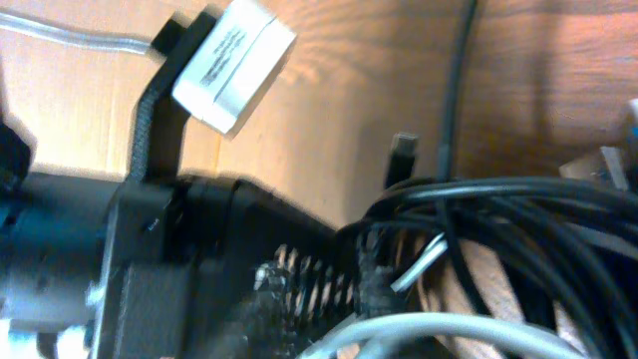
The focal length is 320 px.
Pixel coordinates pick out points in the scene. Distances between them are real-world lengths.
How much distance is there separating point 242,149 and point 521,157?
449 mm

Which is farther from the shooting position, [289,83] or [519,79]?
[289,83]

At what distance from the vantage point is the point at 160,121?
0.345 ft

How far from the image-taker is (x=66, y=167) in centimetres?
63.7

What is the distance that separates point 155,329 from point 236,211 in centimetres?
3.7

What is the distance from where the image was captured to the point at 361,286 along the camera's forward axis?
0.356 feet

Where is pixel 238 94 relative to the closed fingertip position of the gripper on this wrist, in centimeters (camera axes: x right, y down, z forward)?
(-2.4, -6.1, 0.8)

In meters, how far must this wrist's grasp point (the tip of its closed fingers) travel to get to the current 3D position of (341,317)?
0.023

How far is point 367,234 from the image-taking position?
0.388 ft

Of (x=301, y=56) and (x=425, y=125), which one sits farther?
(x=301, y=56)

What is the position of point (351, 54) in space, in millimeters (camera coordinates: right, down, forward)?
(24, -84, 220)

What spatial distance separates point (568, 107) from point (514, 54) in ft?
0.093

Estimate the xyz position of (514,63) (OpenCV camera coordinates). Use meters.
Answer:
(0.068, -0.040, 0.110)

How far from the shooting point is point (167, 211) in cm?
8.7

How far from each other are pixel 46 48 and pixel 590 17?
30.39 inches

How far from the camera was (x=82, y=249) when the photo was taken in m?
0.101

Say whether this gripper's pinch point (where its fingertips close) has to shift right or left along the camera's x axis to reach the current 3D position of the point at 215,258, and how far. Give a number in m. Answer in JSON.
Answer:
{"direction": "left", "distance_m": 0.028}

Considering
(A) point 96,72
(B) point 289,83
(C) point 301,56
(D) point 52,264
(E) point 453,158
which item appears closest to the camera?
(D) point 52,264

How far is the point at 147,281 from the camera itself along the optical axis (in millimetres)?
84

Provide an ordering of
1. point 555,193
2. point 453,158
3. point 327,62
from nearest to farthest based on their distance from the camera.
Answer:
1. point 555,193
2. point 453,158
3. point 327,62

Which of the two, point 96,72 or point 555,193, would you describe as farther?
point 96,72

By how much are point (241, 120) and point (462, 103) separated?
0.285 feet

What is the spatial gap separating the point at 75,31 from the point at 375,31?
64.7cm

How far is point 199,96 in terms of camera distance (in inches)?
3.98

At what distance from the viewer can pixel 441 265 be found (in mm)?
129

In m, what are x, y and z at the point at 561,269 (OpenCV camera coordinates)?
(0.056, 0.021, 0.073)

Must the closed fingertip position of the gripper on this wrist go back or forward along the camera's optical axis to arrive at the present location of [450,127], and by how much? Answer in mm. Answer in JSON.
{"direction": "forward", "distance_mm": 36}
